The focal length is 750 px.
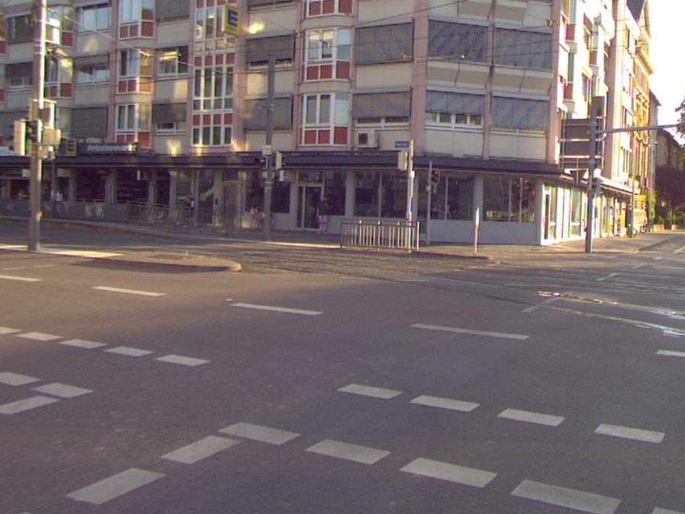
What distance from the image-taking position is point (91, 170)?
49.7 metres

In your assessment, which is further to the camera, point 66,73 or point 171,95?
point 66,73

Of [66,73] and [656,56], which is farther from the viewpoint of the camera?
[656,56]

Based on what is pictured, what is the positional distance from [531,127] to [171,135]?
64.7ft

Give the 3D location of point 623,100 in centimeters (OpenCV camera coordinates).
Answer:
(1990, -1065, 5177)

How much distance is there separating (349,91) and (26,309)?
88.7 feet

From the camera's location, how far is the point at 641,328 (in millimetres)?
9127

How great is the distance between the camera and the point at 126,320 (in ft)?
30.5

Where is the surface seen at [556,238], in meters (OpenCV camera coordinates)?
(11.00, -0.93, 37.92)

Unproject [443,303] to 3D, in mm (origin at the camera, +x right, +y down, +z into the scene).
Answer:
(1509, 650, 11048)

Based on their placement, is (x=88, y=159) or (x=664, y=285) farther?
(x=88, y=159)

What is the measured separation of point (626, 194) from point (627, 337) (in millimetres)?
50851

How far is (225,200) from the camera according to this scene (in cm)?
3991

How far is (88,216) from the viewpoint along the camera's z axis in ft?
111

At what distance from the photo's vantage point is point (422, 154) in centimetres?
3257

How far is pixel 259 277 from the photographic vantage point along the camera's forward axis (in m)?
13.8

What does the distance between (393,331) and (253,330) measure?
163 cm

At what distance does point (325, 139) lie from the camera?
3581cm

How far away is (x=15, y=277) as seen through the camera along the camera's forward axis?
13443 millimetres

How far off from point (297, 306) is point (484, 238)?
25254 millimetres

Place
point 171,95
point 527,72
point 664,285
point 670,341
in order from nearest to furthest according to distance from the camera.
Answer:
point 670,341 → point 664,285 → point 527,72 → point 171,95

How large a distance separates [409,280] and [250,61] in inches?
1075

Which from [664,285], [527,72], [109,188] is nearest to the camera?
[664,285]
